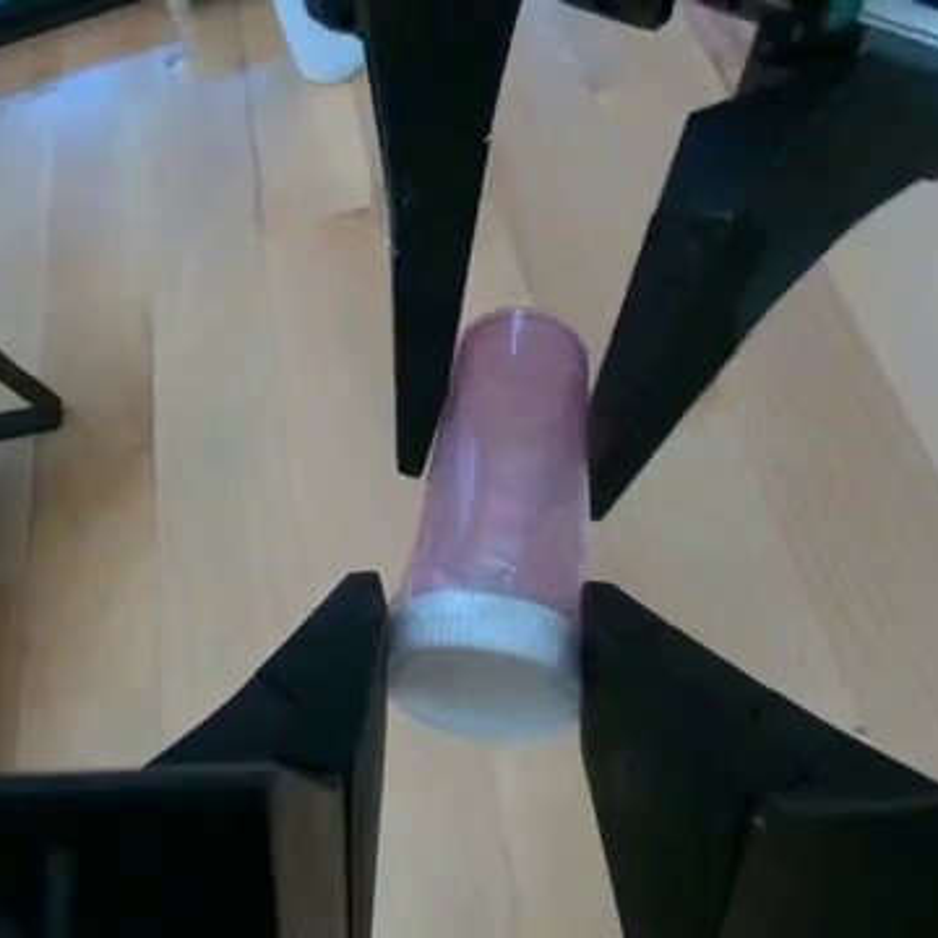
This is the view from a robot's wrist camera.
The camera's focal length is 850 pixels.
What width must the gripper clear to close on the pink bottle?
A. 22 millimetres
B. 61 millimetres
C. 36 millimetres
A. 22 millimetres

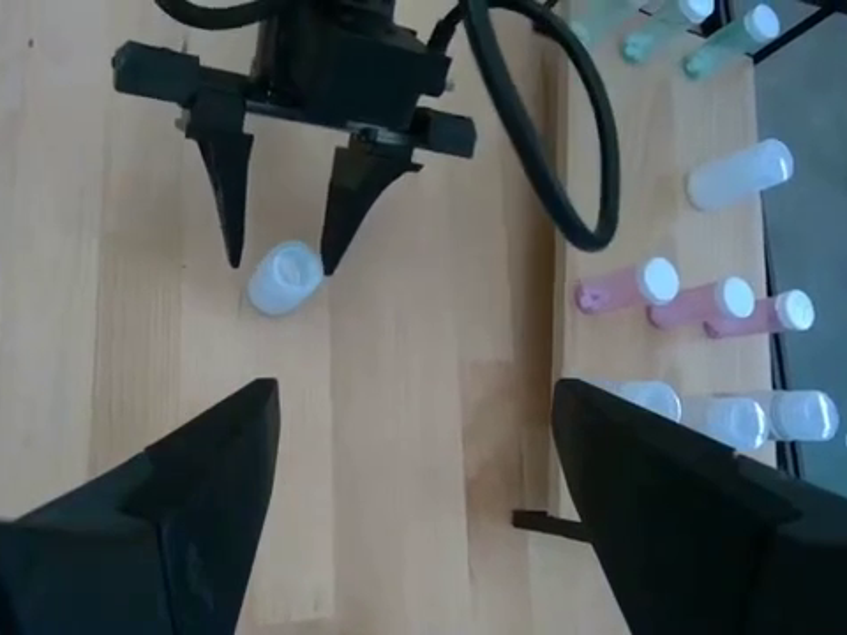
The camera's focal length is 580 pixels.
What width must the gripper clear to close on the white bottle at pixel x=745, y=173?
A. 32 millimetres
B. 19 millimetres
A. 32 millimetres

